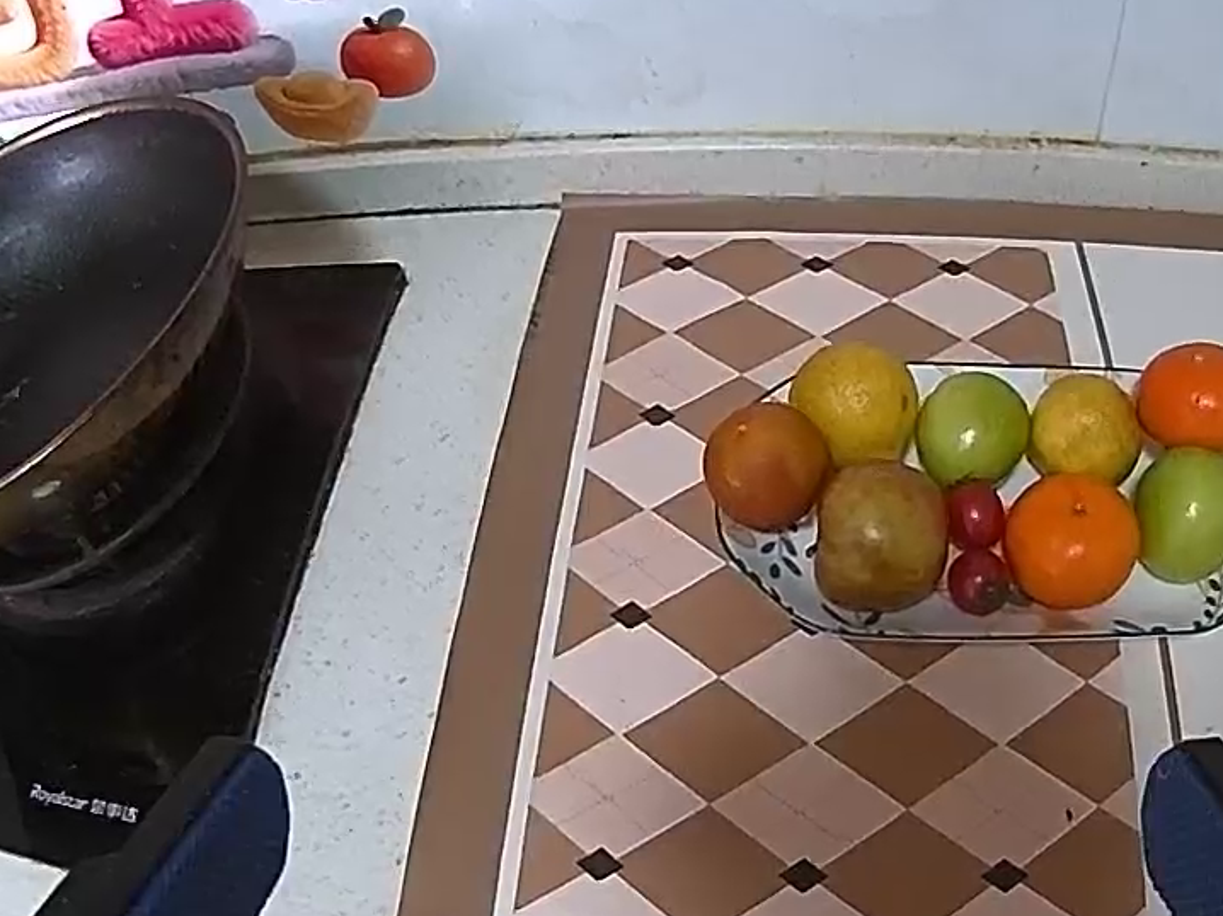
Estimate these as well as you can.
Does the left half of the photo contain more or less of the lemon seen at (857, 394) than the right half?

Less.

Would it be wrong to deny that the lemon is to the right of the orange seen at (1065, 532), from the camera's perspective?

No.

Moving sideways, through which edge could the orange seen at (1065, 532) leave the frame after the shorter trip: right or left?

Right.

